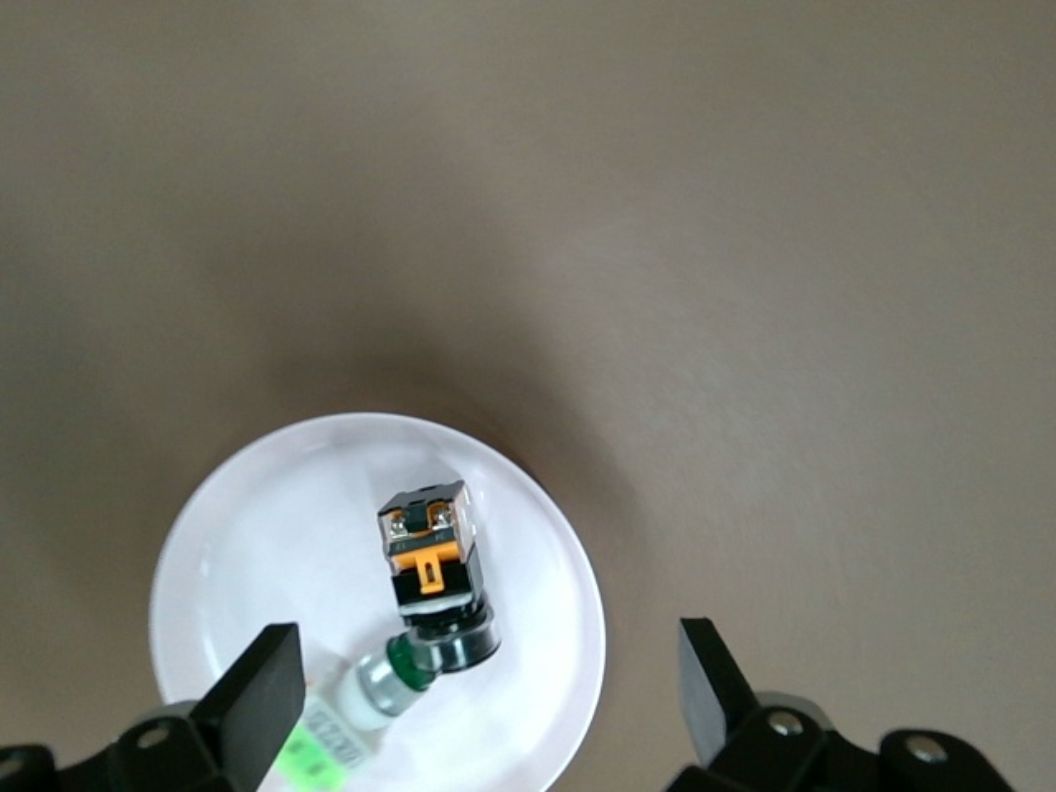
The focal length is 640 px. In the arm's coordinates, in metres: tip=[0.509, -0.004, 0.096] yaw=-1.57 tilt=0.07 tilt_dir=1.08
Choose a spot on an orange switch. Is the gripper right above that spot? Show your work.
Orange switch: pixel (431, 560)
Spot straight below the gripper: (516, 526)
Gap right in the picture ≈ -0.028 m
Gap up in the picture ≈ -0.003 m
Picture right, in the arm's axes = (cos(yaw), sin(yaw)) = (cos(-1.57), sin(-1.57)) = (0.001, -1.000)
Picture up, in the arm's axes = (-sin(yaw), cos(yaw)) = (1.000, 0.001)
Move = gap right × picture right + gap up × picture up = -0.028 × (0.001, -1.000) + (-0.003) × (1.000, 0.001) = (-0.003, 0.028) m
New position = tip + move = (0.509, -0.004) + (-0.003, 0.028) = (0.506, 0.024) m
Distance to move = √((-0.003)² + 0.028²) = 0.028 m
Lined up (within 0.02 m)? 0.028 ≥ 0.02, so no
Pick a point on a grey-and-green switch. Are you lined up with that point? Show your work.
Grey-and-green switch: pixel (357, 708)
Spot straight below the gripper: (516, 526)
Gap right in the picture ≈ -0.061 m
Gap up in the picture ≈ -0.067 m
Picture right, in the arm's axes = (cos(yaw), sin(yaw)) = (cos(-1.57), sin(-1.57)) = (0.001, -1.000)
Picture up, in the arm's axes = (-sin(yaw), cos(yaw)) = (1.000, 0.001)
Move = gap right × picture right + gap up × picture up = -0.061 × (0.001, -1.000) + (-0.067) × (1.000, 0.001) = (-0.067, 0.061) m
New position = tip + move = (0.509, -0.004) + (-0.067, 0.061) = (0.442, 0.057) m
Distance to move = √((-0.067)² + 0.061²) = 0.091 m
Lined up (within 0.02 m)? 0.091 ≥ 0.02, so no
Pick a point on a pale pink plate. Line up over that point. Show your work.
Pale pink plate: pixel (231, 546)
Spot straight below the gripper: (516, 526)
Gap right in the picture ≈ -0.119 m
Gap up in the picture ≈ -0.009 m
Picture right, in the arm's axes = (cos(yaw), sin(yaw)) = (cos(-1.57), sin(-1.57)) = (0.001, -1.000)
Picture up, in the arm's axes = (-sin(yaw), cos(yaw)) = (1.000, 0.001)
Move = gap right × picture right + gap up × picture up = -0.119 × (0.001, -1.000) + (-0.009) × (1.000, 0.001) = (-0.009, 0.119) m
New position = tip + move = (0.509, -0.004) + (-0.009, 0.119) = (0.500, 0.115) m
Distance to move = √((-0.009)² + 0.119²) = 0.119 m
Already lined up (within 0.02 m)? 0.119 ≥ 0.02, so no
